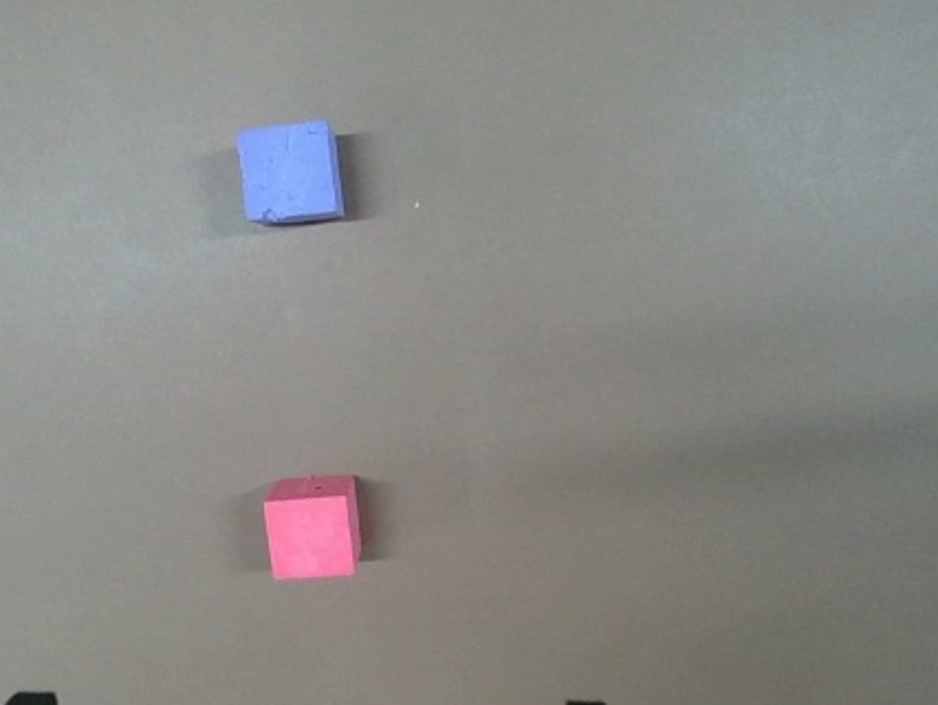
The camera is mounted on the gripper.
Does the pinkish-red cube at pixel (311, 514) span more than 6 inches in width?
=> No
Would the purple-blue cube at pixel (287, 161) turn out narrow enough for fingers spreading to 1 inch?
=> No
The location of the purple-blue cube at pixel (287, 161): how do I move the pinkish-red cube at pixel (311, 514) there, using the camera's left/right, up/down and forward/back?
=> Left: 0.5 inches, then up: 9.3 inches, then back: 1.6 inches
